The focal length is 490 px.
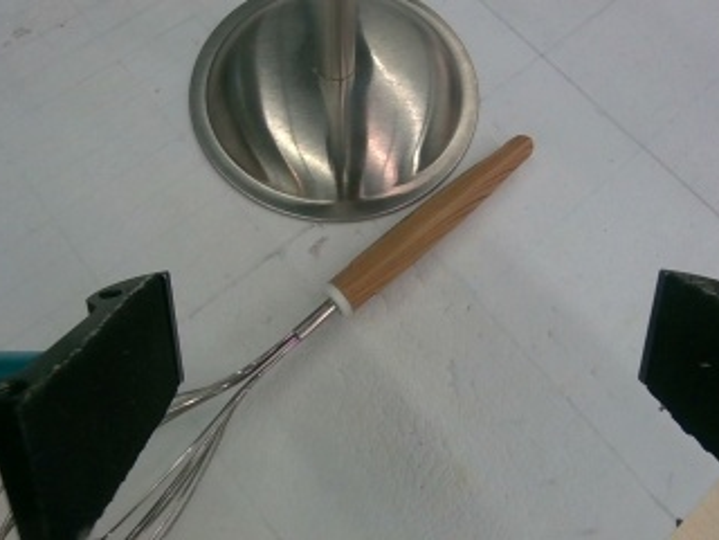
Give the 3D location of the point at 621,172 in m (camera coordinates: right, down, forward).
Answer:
(0.131, -0.049, 0.245)

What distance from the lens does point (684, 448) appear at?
20.7cm

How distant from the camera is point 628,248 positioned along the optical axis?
0.23 metres

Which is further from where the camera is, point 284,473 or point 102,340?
point 284,473

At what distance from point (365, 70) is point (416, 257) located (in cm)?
10.6

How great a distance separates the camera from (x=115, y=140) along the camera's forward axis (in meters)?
0.24

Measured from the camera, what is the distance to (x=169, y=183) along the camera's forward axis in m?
0.23

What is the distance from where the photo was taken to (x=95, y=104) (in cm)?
24.5

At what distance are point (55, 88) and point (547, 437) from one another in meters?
0.29

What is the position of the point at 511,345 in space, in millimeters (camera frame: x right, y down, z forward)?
(67, 33, 217)

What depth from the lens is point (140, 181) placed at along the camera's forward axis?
0.23 meters

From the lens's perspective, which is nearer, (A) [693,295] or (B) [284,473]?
(A) [693,295]

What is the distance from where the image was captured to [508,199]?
23.8 cm

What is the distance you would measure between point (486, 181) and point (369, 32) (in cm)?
10.6

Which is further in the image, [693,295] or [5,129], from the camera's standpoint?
[5,129]

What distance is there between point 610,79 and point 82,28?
28.5 cm

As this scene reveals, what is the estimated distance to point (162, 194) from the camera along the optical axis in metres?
0.23

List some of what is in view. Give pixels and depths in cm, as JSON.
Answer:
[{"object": "whisk", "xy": [376, 271], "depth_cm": 20.2}, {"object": "stand", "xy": [331, 102], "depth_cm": 24.4}]
